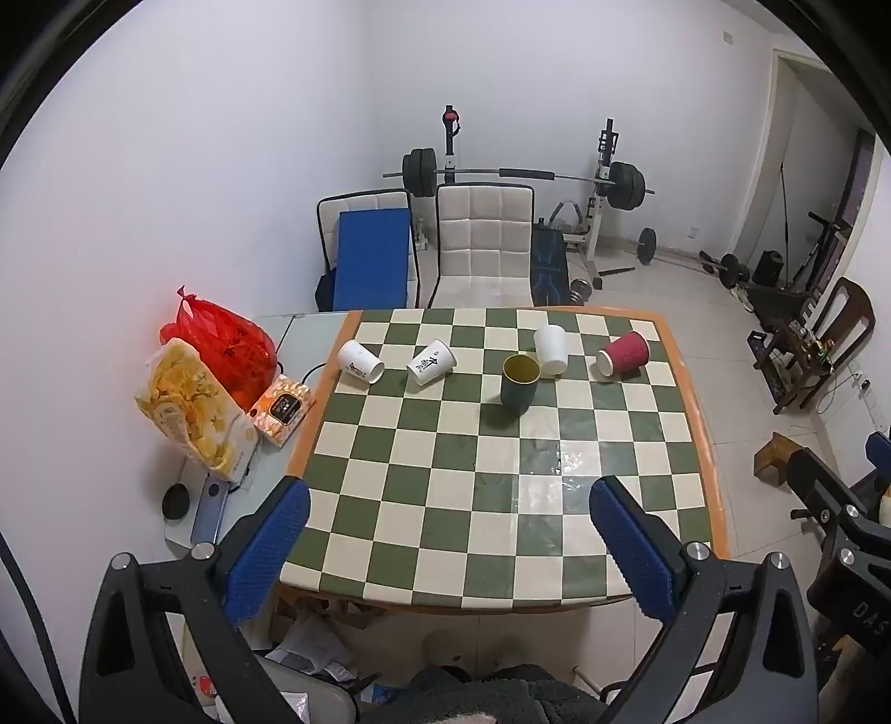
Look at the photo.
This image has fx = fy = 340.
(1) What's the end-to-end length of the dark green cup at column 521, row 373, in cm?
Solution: 11.6 centimetres
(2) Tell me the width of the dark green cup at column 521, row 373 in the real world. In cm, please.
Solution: 6.6 centimetres
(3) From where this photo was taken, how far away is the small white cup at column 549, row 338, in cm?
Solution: 71.1 centimetres
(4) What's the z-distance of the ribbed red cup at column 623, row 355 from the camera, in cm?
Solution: 67.5 centimetres
